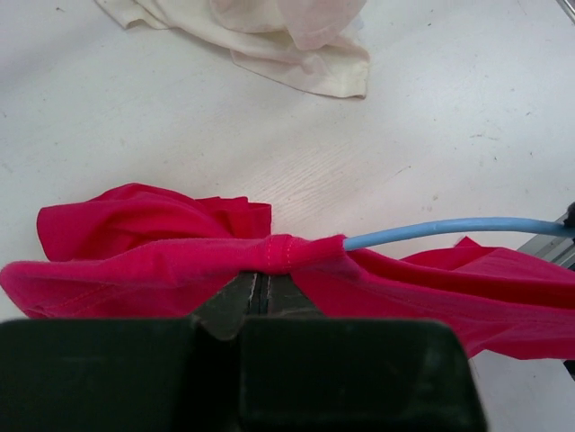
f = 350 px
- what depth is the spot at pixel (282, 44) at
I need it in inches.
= 16.2
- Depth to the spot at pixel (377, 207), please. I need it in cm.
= 41.5
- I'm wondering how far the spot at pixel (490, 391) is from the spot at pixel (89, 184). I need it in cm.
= 50.2
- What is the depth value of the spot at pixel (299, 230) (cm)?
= 39.9
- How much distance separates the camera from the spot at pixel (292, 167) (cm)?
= 41.1
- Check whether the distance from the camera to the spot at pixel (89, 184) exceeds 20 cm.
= Yes.
